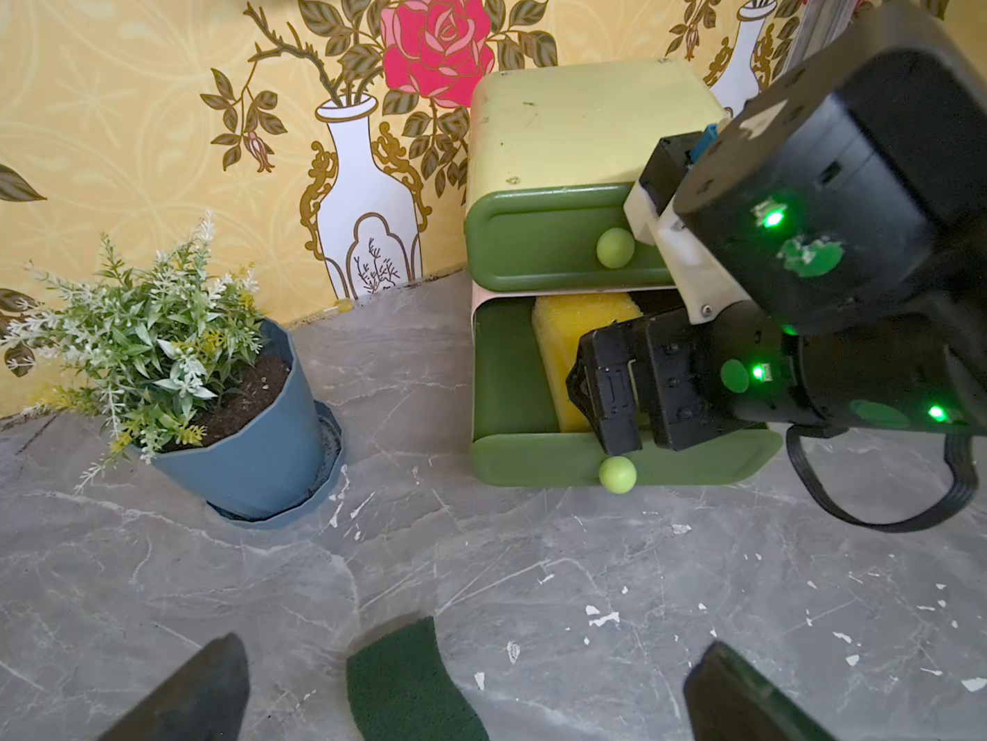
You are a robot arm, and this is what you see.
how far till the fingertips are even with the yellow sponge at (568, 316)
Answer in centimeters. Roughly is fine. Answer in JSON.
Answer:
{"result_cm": 25}
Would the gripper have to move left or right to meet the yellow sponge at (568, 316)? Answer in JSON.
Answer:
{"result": "right"}
